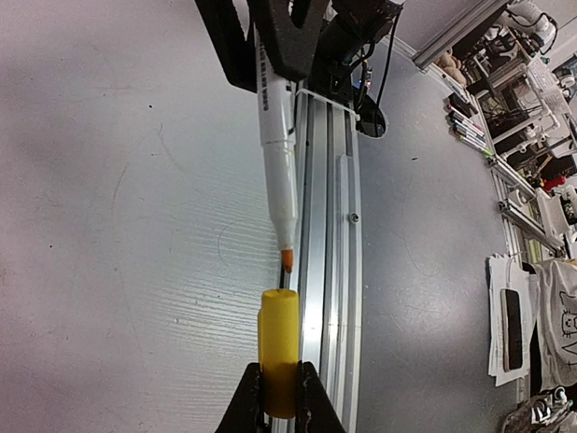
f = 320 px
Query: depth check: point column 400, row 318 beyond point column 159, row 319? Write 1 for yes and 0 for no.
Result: 1
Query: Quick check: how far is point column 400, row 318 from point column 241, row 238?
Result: 20.9 cm
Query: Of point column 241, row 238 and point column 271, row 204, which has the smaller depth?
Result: point column 271, row 204
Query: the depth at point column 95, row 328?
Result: 21.1 cm
